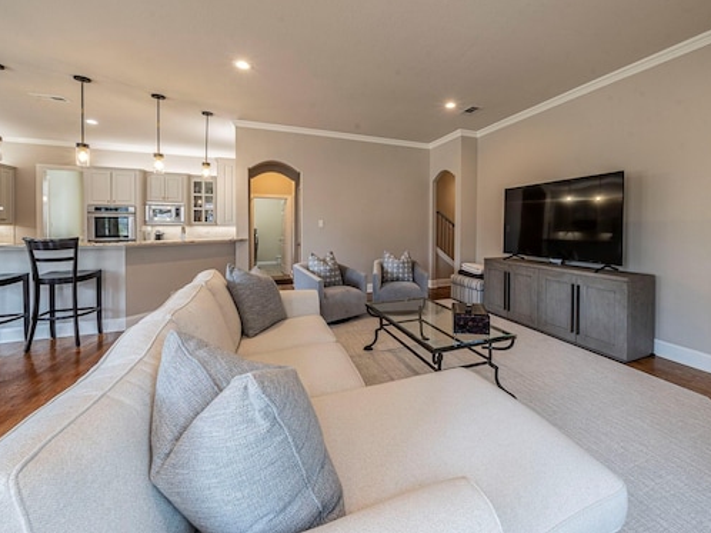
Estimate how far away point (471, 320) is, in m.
2.588
